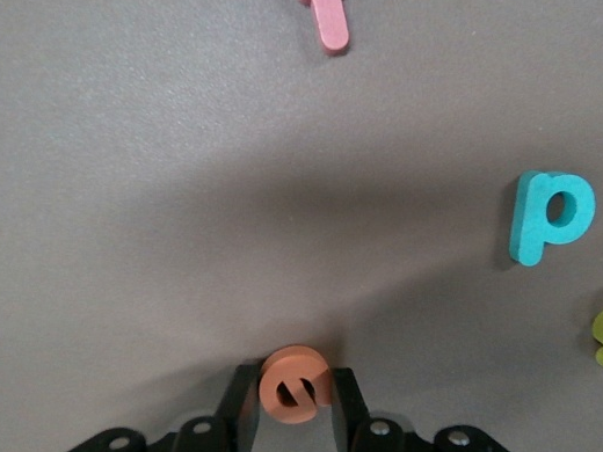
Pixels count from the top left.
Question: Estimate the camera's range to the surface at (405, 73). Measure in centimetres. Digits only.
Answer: 14.1

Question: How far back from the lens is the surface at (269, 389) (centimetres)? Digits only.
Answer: 15.4

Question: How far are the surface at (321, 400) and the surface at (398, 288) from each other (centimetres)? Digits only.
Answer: 4.7

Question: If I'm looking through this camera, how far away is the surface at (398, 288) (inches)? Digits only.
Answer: 6.1

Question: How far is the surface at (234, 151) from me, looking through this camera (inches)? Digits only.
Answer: 5.7

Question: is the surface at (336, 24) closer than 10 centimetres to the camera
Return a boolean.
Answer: False

